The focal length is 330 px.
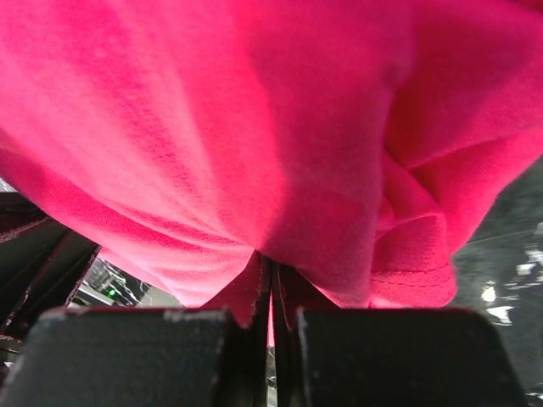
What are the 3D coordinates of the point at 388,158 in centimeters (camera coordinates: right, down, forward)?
(3.0, -1.3, 8.7)

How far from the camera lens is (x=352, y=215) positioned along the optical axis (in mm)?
96

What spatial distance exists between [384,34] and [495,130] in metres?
0.033

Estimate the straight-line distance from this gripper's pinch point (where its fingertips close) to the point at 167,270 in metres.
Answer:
0.052

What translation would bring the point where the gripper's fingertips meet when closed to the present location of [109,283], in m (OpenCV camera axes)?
(-0.201, 0.075, 0.256)

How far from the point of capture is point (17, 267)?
0.140 metres

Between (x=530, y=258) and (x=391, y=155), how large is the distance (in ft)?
0.183

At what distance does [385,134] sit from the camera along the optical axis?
83 mm

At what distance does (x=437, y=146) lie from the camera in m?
0.080

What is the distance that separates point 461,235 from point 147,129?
96 mm

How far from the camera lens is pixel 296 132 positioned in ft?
0.280

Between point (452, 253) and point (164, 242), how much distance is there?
109mm

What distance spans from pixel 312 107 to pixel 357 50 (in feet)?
0.053

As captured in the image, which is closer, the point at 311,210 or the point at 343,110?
the point at 343,110

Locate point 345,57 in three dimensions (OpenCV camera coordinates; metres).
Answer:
(0.015, -0.032, 0.071)

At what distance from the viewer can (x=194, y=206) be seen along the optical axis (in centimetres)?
10.8

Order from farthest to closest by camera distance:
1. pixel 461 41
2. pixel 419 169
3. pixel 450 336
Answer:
pixel 419 169
pixel 461 41
pixel 450 336

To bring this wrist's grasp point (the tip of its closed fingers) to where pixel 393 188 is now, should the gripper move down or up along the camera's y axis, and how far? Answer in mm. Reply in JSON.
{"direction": "up", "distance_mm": 24}

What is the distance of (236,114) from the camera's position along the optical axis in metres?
0.086

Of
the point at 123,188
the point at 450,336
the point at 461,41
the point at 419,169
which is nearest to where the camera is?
the point at 450,336

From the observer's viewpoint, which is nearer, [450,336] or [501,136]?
[450,336]

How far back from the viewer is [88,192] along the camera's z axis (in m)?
0.126

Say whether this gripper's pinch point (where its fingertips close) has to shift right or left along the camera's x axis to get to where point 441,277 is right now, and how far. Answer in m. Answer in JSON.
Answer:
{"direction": "right", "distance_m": 0.056}

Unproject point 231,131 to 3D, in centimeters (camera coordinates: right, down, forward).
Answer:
(-1.2, -2.0, 8.9)

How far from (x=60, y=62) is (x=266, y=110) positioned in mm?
58

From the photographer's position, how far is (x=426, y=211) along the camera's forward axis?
91 millimetres
